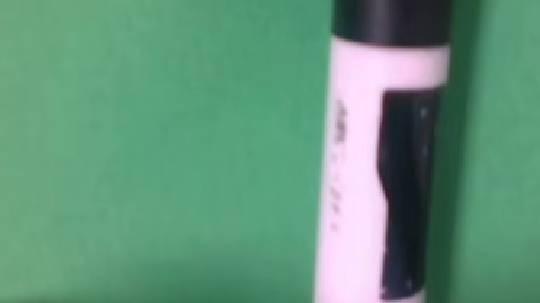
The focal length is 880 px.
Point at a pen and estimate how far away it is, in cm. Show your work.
Location: (391, 54)
Opposite edges: (326, 130), (432, 137)
Span in the image = √((432 − 326)² + (137 − 130)²) = 106 px
True span ≈ 1.4 cm
Depth = focal length × true span / span in the image = 880 × 1.4 / 106 = 11.6 cm
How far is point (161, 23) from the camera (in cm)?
12.6
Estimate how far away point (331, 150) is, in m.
0.117
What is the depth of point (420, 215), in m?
0.117
